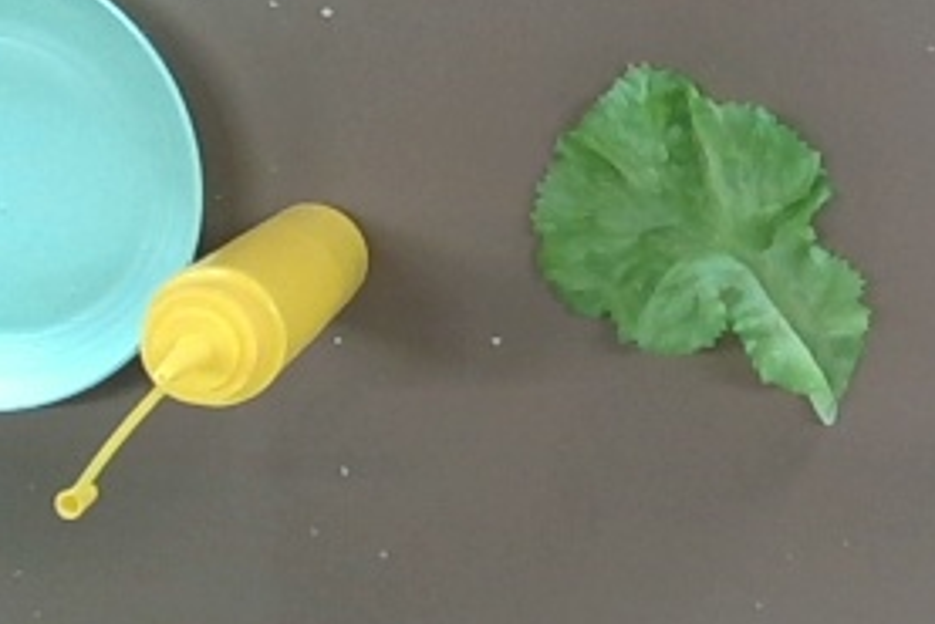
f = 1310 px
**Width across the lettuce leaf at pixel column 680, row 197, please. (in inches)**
about 5.6 inches

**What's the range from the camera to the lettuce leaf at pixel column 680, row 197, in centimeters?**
about 55.1 centimeters

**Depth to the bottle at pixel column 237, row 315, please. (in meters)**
about 0.418 meters

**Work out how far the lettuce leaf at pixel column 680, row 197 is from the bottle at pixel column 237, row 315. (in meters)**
about 0.200 meters

